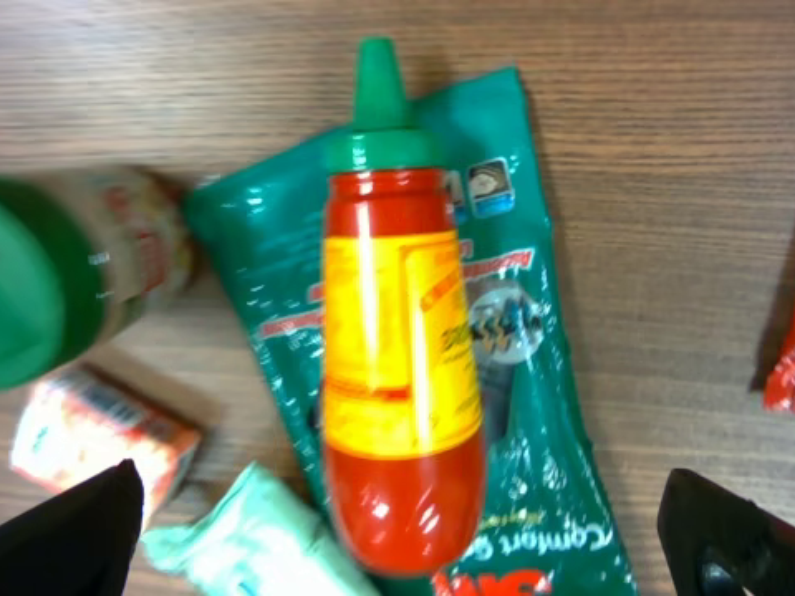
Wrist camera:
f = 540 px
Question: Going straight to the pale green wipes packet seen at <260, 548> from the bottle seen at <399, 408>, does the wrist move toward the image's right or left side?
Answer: left

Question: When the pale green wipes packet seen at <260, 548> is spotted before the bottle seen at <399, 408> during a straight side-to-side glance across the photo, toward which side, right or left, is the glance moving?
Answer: right

